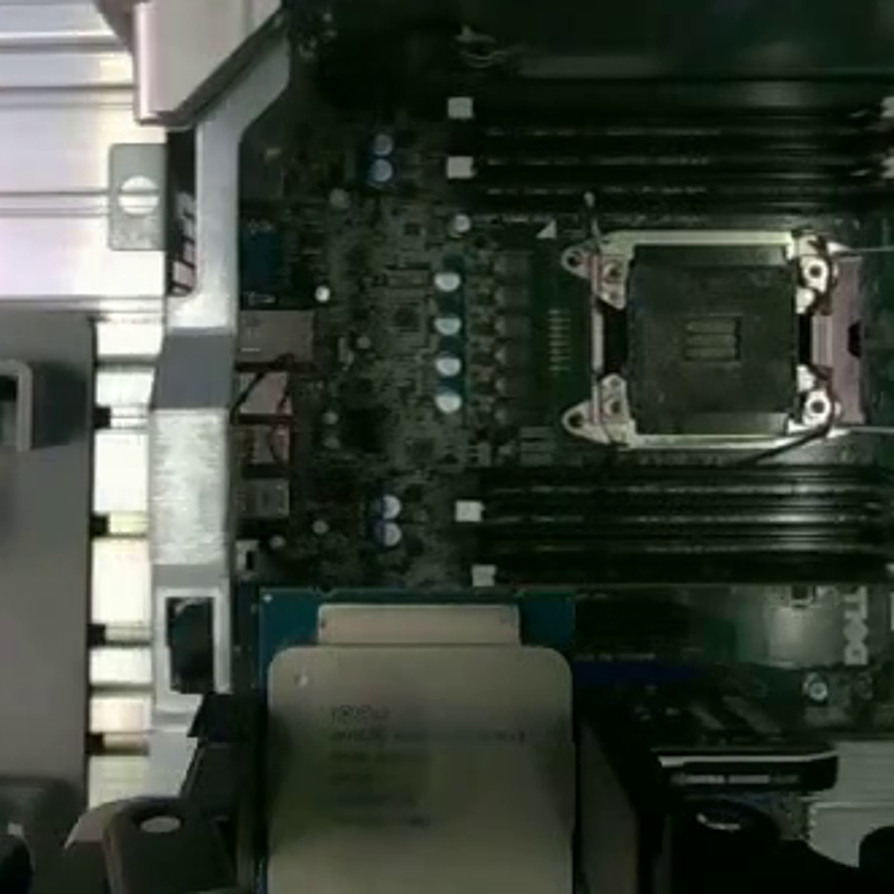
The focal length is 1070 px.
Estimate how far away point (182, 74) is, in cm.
22.9
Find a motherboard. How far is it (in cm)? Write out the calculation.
Position in the image: (733, 363)
Endpoints: (671, 747), (695, 81)
Size in pixels = √((695 - 671)² + (747 - 81)²) = 666 px
Actual size ≈ 22.1 cm
Distance from the camera = focal length × actual size / size in pixels = 1070 × 22.1 / 666 = 35.5 cm
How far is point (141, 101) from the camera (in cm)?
23.4
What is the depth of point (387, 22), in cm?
31.8
